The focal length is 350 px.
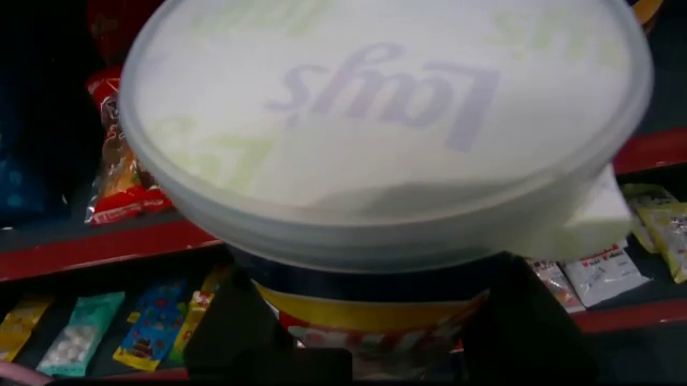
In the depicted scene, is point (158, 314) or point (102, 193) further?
point (158, 314)

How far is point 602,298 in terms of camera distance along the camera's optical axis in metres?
0.669

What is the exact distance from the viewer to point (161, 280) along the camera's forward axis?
92.4 cm

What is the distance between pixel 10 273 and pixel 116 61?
1.182ft

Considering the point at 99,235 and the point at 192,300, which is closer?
the point at 99,235

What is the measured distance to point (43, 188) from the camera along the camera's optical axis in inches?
20.80

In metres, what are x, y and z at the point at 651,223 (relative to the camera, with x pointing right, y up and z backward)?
(0.634, -0.045, -0.725)

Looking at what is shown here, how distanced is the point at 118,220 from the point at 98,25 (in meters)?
0.341

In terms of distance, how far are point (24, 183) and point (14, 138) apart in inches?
2.85

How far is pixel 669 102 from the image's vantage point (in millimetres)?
409

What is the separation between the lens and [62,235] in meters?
0.485

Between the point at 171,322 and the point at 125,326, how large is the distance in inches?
5.48

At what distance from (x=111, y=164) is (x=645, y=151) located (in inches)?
26.49

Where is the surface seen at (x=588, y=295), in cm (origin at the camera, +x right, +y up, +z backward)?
(46.9, -18.1, -67.4)

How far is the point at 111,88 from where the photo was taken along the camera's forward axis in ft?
1.711

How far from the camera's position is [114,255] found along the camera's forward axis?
468 mm

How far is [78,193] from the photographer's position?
587mm

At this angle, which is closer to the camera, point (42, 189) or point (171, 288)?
point (42, 189)

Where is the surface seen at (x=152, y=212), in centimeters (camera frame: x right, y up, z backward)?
(-26.1, -1.5, -46.6)

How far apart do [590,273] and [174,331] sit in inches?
36.10

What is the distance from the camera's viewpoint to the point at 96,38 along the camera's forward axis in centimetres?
56.9
